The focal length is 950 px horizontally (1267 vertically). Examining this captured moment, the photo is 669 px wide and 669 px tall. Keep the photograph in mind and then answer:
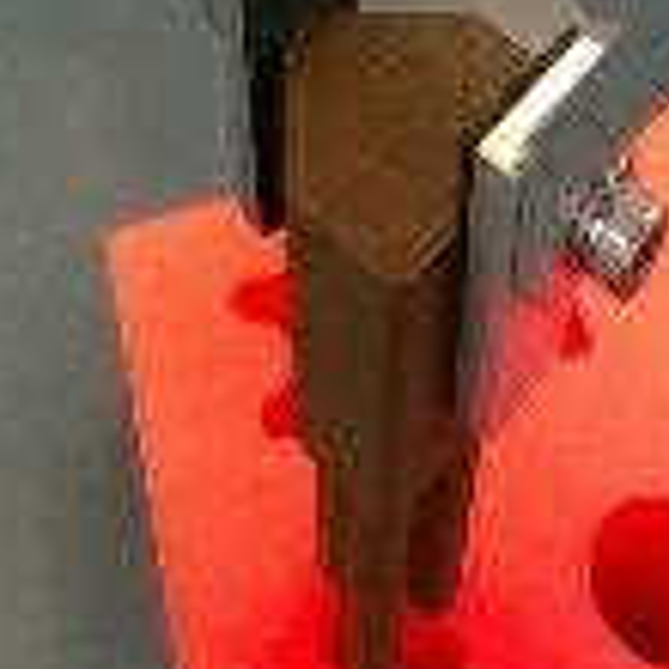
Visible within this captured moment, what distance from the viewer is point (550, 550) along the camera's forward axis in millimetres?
220

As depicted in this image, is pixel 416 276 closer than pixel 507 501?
Yes

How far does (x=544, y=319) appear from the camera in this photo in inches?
5.28

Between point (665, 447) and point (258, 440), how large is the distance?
102 mm

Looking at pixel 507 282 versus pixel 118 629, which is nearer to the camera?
pixel 507 282

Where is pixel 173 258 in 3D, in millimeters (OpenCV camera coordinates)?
(-44, -15, 265)

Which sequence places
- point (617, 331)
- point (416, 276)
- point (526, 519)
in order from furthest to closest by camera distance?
point (617, 331), point (526, 519), point (416, 276)

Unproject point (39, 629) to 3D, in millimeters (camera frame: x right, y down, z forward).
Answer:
(-83, 62, 262)

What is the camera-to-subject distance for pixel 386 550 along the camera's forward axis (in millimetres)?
157

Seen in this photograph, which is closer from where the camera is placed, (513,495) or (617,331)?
(513,495)

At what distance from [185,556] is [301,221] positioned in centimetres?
10.9

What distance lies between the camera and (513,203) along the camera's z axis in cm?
11.4

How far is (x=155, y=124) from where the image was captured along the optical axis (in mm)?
371

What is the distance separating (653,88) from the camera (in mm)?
101

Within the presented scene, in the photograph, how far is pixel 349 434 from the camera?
5.57 inches

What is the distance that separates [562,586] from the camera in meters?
0.215

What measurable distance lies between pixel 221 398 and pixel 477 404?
118 mm

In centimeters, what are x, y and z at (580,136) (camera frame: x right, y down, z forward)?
(2.8, -1.6, 10.8)

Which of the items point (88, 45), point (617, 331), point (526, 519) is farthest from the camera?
point (88, 45)

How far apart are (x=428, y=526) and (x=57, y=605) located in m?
0.133

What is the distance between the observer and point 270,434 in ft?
0.806

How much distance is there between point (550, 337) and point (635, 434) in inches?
4.28
